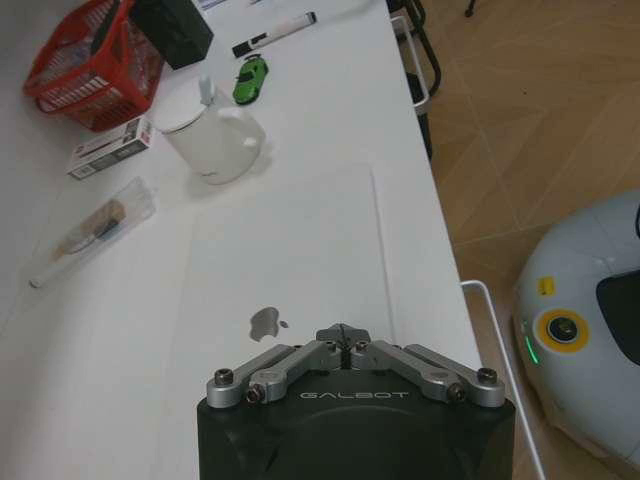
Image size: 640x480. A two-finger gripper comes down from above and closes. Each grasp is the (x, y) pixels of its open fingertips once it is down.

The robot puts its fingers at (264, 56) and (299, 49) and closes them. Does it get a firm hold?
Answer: No

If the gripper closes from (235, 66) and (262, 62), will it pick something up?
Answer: No

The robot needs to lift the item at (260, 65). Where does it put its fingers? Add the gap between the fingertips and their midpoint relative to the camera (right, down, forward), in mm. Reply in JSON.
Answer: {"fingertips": [[232, 84], [272, 80]], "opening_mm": 75, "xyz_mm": [-101, -235, 568]}

